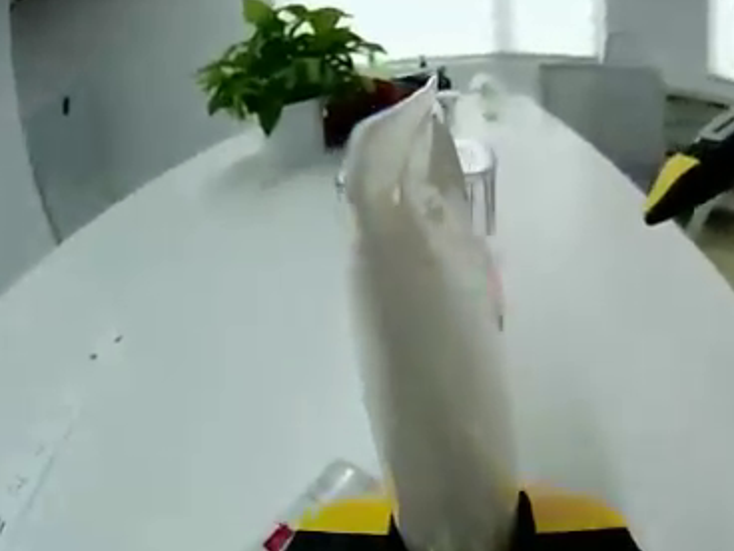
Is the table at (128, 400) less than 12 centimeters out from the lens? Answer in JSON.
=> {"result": false}
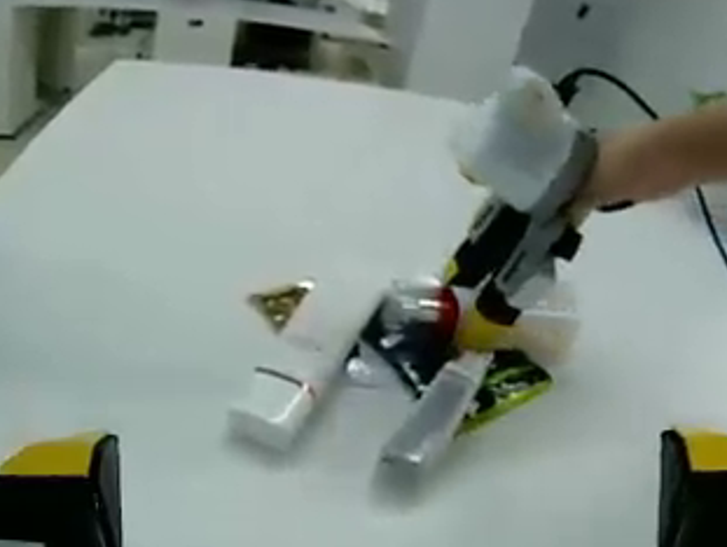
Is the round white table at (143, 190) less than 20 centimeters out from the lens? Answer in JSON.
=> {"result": false}
